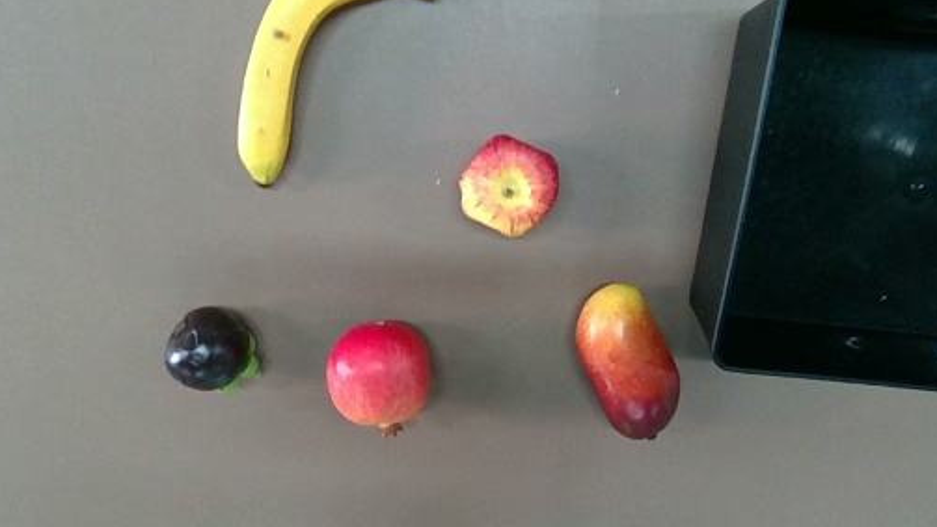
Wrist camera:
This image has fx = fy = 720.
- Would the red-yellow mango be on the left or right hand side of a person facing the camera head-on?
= left
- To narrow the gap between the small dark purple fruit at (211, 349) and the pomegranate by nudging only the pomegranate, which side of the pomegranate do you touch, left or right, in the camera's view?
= right
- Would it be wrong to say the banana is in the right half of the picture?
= yes
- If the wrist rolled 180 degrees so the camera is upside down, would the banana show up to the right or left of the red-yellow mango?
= right
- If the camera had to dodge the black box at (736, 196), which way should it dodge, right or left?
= left
